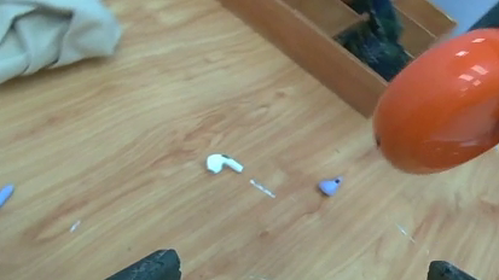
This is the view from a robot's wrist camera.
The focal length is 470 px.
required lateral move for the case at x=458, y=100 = right
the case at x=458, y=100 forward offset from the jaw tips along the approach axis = 1.3cm
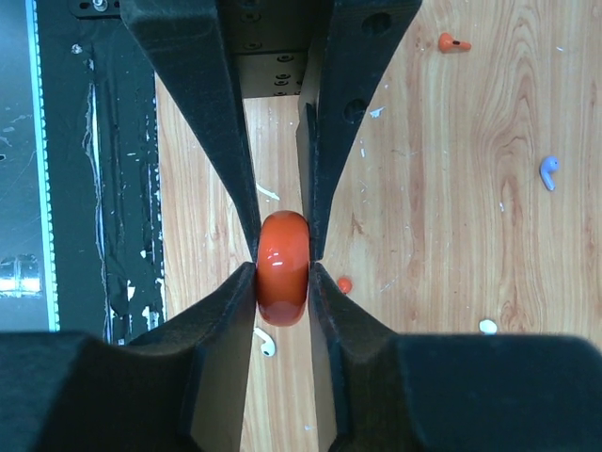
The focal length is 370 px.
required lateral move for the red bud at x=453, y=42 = right
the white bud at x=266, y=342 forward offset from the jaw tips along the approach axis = 7.2cm
